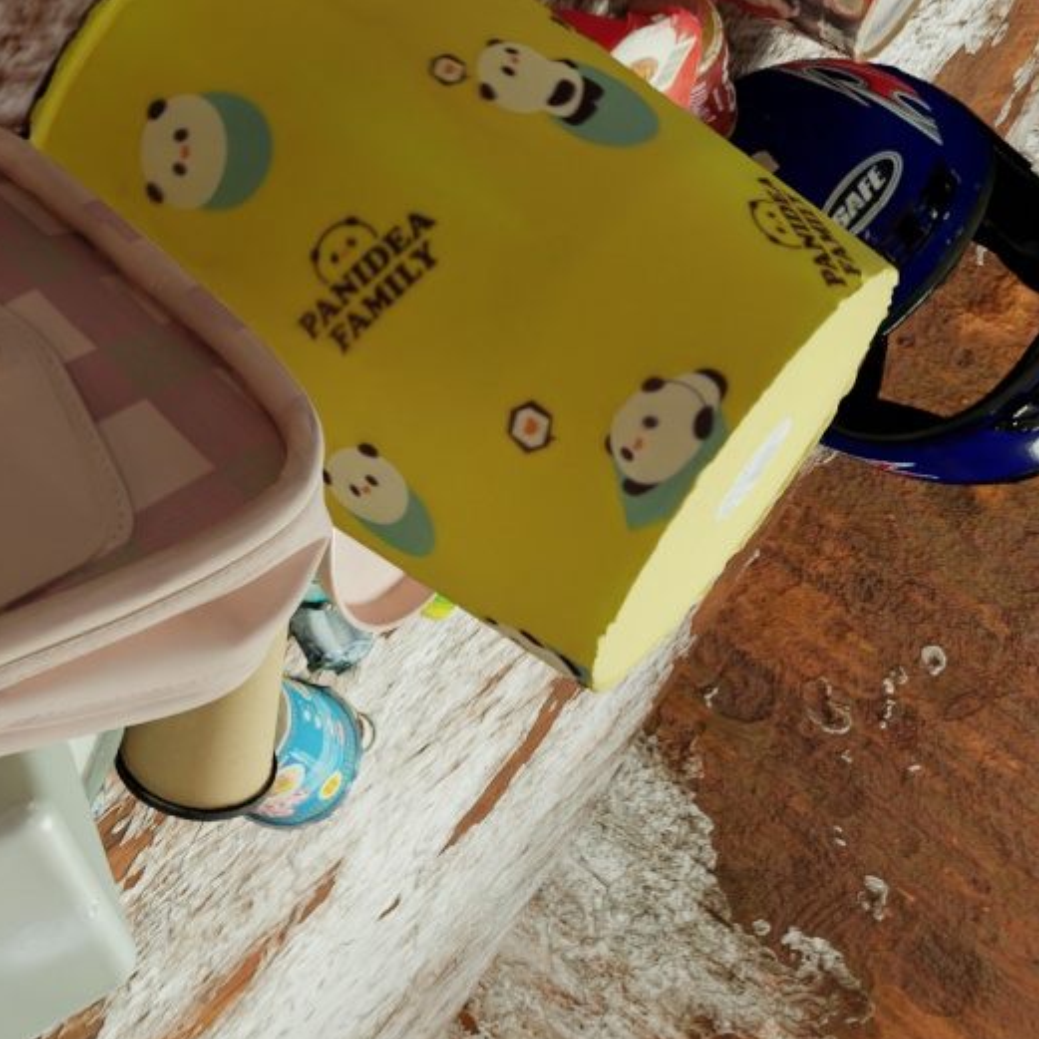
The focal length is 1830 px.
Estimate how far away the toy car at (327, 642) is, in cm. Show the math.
Endpoints: (290, 636), (376, 636)
Real span: about 5.5 cm
Apparent span = 376 - 290 = 86 px
Depth = focal length * real span / apparent span = 1830 * 5.5 / 86 = 117.0 cm
